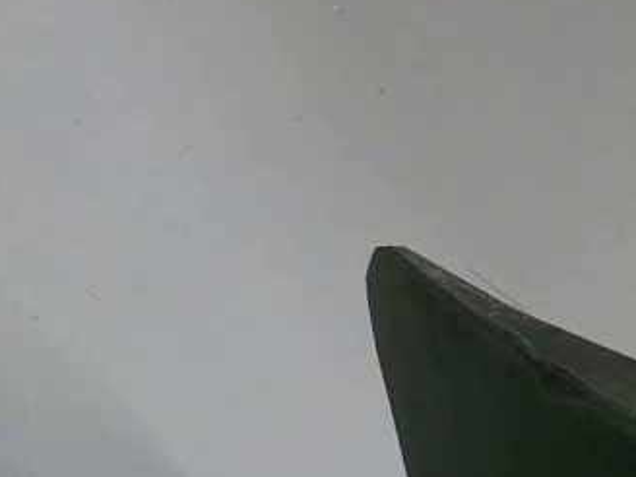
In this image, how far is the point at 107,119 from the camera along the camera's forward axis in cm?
25.3

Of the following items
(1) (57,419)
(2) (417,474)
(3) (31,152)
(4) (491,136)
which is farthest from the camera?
(4) (491,136)

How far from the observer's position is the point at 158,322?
27.2cm

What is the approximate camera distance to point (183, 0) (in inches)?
9.91

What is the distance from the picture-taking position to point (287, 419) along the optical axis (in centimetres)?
29.3

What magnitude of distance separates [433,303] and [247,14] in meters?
0.161

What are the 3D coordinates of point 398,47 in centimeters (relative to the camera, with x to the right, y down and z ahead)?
(2.5, -6.2, 27.6)

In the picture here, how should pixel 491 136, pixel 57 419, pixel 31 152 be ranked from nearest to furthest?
pixel 31 152, pixel 57 419, pixel 491 136

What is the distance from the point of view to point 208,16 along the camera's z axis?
0.837 feet

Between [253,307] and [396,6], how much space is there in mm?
108

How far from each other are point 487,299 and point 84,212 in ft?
0.542

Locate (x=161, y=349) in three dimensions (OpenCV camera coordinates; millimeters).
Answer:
(-52, 37, 274)

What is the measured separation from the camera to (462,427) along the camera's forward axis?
0.115m

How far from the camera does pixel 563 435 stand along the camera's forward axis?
0.295 feet

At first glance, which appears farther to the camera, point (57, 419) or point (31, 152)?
point (57, 419)

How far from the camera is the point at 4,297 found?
25.5cm

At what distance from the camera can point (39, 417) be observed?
267mm

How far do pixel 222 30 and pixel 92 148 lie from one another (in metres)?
0.055

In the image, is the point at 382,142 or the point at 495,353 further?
the point at 382,142

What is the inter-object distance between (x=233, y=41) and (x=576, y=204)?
131mm

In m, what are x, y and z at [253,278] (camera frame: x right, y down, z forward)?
(-0.022, 0.013, 0.278)

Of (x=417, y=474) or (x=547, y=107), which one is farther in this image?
(x=547, y=107)

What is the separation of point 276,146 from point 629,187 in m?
0.124
